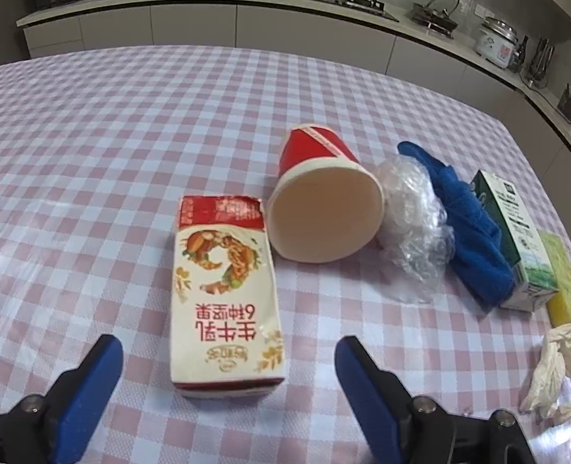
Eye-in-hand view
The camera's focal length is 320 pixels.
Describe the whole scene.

A table with a checkered cloth holds a carton, a paper cup, a crumpled piece of clear plastic, a blue cloth, a green-and-white box and a few items at the right edge. Dark gripper fingers reach in from the bottom of the view. A kitchen counter with cabinets and cookware runs along the background.

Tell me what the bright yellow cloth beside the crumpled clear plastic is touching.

The cloth beside the clear plastic is blue, not yellow, and it rests against the plastic and the green-and-white box.

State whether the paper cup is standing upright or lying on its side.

The paper cup is lying on its side.

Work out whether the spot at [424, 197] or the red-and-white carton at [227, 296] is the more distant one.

Of the two, the spot at [424, 197] and the red-and-white carton at [227, 296], the farther is the spot at [424, 197].

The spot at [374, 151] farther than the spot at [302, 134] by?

Taking the spot at [302, 134] as the reference, the spot at [374, 151] is farther away by 10.1 cm.

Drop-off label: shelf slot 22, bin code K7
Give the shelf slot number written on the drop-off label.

The shelf slot number is 22.

